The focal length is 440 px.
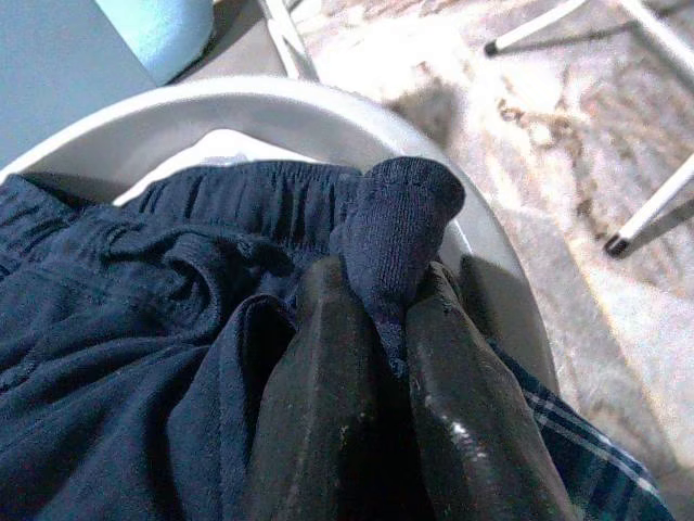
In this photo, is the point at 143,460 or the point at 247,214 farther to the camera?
the point at 247,214

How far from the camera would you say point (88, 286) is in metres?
0.159

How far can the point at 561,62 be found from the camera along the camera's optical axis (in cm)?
93.9

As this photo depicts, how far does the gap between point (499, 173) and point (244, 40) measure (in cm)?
52.7

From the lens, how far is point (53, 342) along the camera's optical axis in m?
0.140

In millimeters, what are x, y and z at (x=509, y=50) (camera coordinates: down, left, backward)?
(-479, -357, -997)

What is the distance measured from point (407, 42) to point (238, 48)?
693 mm

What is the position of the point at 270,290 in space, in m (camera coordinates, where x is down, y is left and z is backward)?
(0.010, 0.028, -0.151)

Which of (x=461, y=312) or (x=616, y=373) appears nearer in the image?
(x=461, y=312)

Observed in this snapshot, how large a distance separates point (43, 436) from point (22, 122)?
0.246 metres

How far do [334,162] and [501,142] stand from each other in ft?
2.591

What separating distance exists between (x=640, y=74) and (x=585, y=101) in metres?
0.118

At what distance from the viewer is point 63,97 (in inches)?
11.25

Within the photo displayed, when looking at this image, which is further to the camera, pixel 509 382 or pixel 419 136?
pixel 419 136

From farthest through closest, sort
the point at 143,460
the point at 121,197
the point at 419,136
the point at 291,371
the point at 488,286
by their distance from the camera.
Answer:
the point at 121,197
the point at 419,136
the point at 488,286
the point at 143,460
the point at 291,371

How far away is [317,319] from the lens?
0.227 ft

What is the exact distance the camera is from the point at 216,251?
0.147m

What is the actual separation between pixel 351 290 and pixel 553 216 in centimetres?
79.1

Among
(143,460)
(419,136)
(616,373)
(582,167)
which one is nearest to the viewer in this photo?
(143,460)

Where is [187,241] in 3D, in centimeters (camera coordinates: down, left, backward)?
(-0.7, 5.6, -15.1)

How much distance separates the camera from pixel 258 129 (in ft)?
0.669

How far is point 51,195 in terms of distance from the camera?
21.7cm

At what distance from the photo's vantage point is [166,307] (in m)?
0.150
